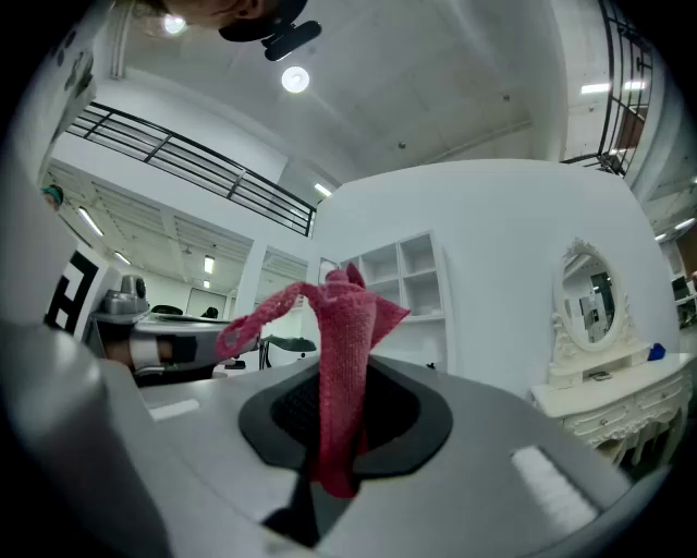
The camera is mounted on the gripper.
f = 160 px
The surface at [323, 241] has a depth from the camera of 100.2 inches.
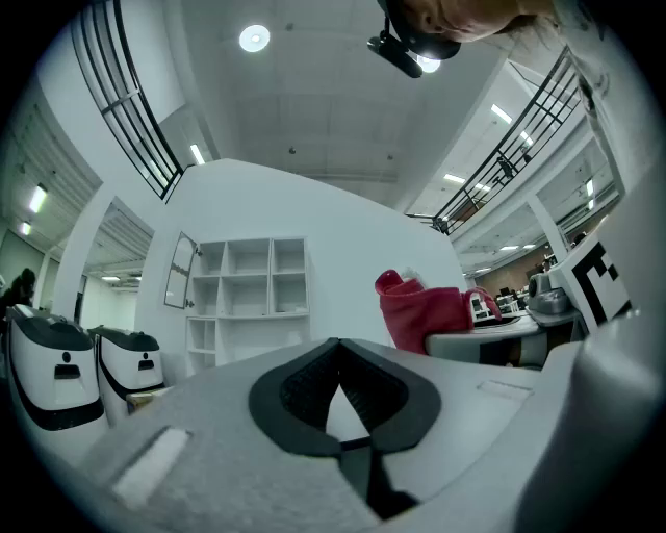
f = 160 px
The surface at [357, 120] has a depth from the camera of 118.6 inches.
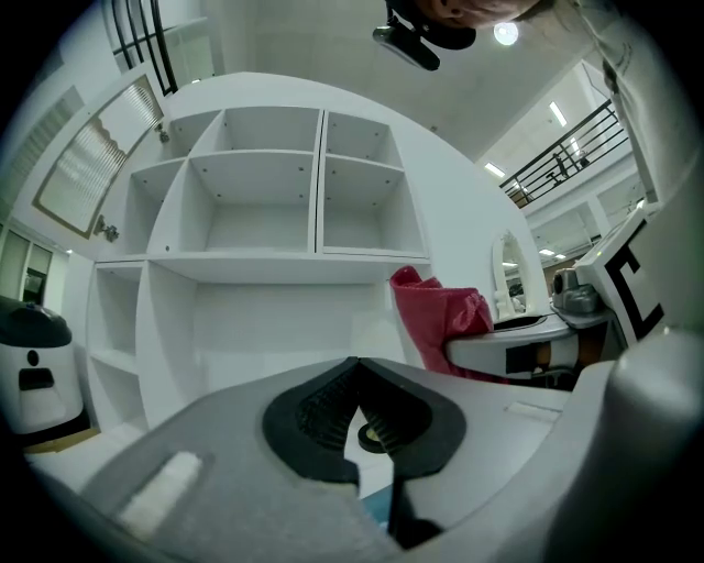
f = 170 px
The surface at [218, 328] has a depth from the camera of 16.8 inches.
